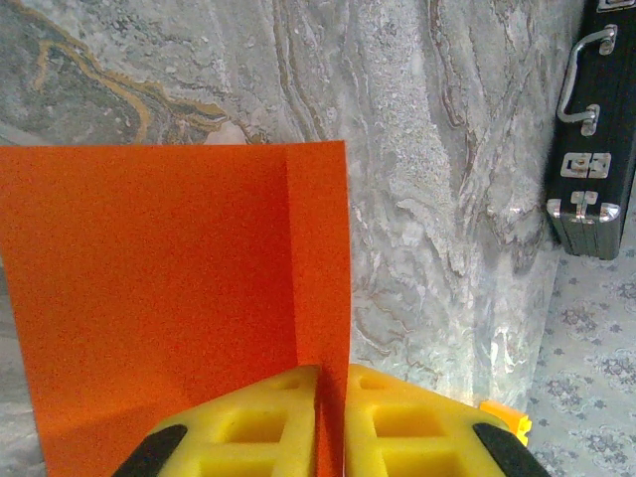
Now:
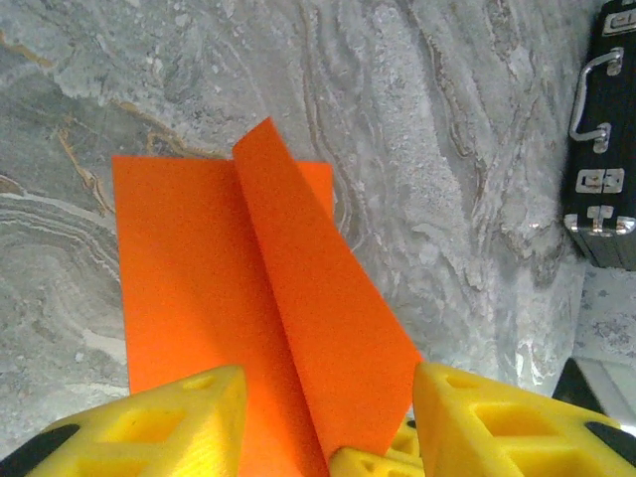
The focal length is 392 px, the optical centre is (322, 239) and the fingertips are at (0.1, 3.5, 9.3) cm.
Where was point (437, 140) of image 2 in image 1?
[428, 104]
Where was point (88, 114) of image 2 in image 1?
out of view
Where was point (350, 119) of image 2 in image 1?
[330, 64]
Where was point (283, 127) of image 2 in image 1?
[245, 61]
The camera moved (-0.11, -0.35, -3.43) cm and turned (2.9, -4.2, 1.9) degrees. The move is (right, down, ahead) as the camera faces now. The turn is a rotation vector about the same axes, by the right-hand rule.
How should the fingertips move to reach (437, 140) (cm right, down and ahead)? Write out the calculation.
In image 1: (428, 104)
Lens distortion: small
Corrected for the turn = (428, 104) rotated by (-2.9, 4.2, -1.9) degrees = (453, 119)
Shift in y = 119 - 140 = -21 px
Pixels from centre = 119 - 239 = -120 px
Depth = (focal length * move down - pixels from centre * move ahead) / shift = (392 * (-0.35) - (-120) * (-3.43)) / (-21) = (-137.2 - 411.6) / (-21) = -548.8 / (-21) = 26.1 cm
Right of the camera = (x - centre x) * depth / focal length = (437 - 322) * 26.1 / 392 = 7.7 cm
Down from the camera = (y - centre y) * depth / focal length = (140 - 239) * 26.1 / 392 = -6.6 cm
Offset = (right, down, depth) - fingertips = (7.7, -6.6, 26.1) - (0.1, 3.5, 9.3) = (7.6, -10.1, 16.8) cm
Would the fingertips close on that exact spot? no
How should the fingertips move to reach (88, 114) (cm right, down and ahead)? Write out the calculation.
In image 1: out of view, so can't triangulate
Estimated depth: about 11.6 cm
Right of the camera = (x - centre x) * depth / focal length = (88 - 322) * 11.6 / 392 = -6.9 cm
Down from the camera = (y - centre y) * depth / focal length = (114 - 239) * 11.6 / 392 = -3.7 cm
Offset = (right, down, depth) - fingertips = (-6.9, -3.7, 11.6) - (0.1, 3.5, 9.3) = (-7.0, -7.2, 2.3) cm
Would the fingertips close on that exact spot? no
